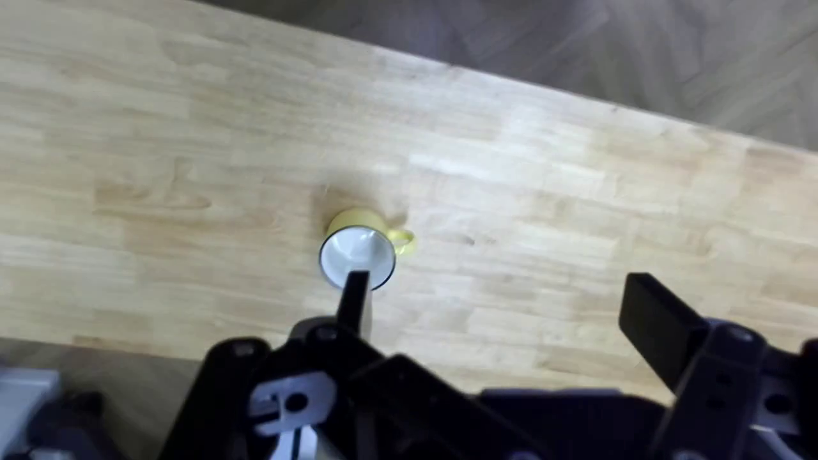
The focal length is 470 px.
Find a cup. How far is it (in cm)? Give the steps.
Location: (365, 245)
Opposite edges: (341, 288), (383, 217)
Size in pixels = sqrt((383 - 341)^2 + (288 - 217)^2) = 82 px
Actual size: about 11.0 cm
Distance from the camera = focal length * actual size / size in pixels = 470 * 11.0 / 82 = 63.0 cm
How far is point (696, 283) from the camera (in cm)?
75.8
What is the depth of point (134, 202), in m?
0.624
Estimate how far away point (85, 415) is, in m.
1.450
